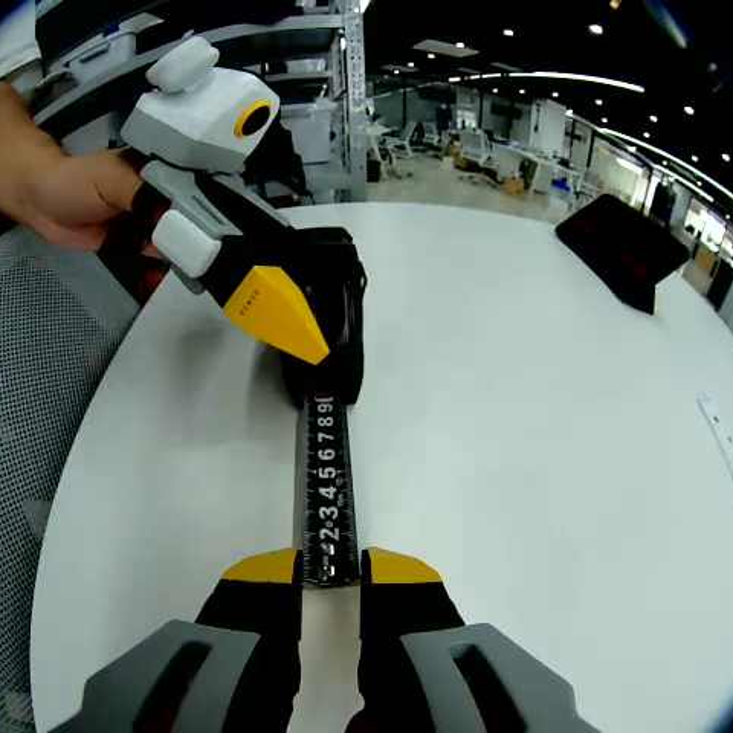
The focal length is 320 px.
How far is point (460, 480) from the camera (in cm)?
15.4
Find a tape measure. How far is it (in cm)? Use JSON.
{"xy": [330, 545], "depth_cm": 11.7}
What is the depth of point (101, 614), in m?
0.102
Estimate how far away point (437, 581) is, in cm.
7.7
